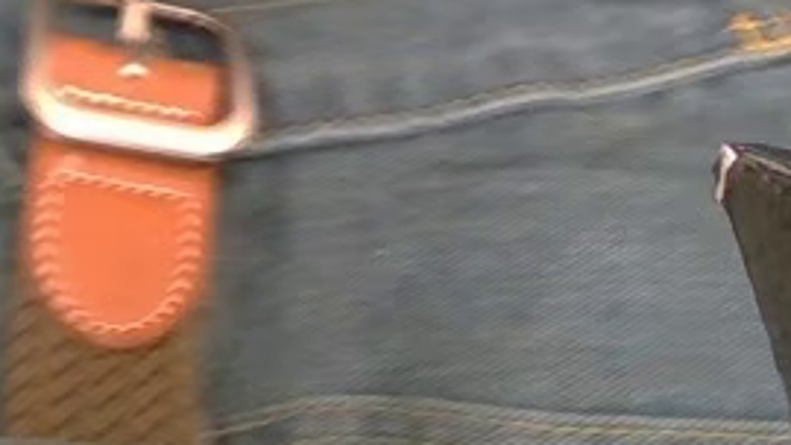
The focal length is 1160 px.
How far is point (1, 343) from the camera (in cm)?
18.0
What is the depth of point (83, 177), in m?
0.191
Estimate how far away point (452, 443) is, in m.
0.186
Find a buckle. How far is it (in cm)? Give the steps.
Position in the image: (65, 118)
Edge pixels: (28, 55), (253, 96)
Apparent size = √((253 − 28)² + (96 − 55)²) = 229 px
Actual size ≈ 4.0 cm
Distance = focal length × actual size / apparent size = 1160 × 4.0 / 229 = 20.3 cm
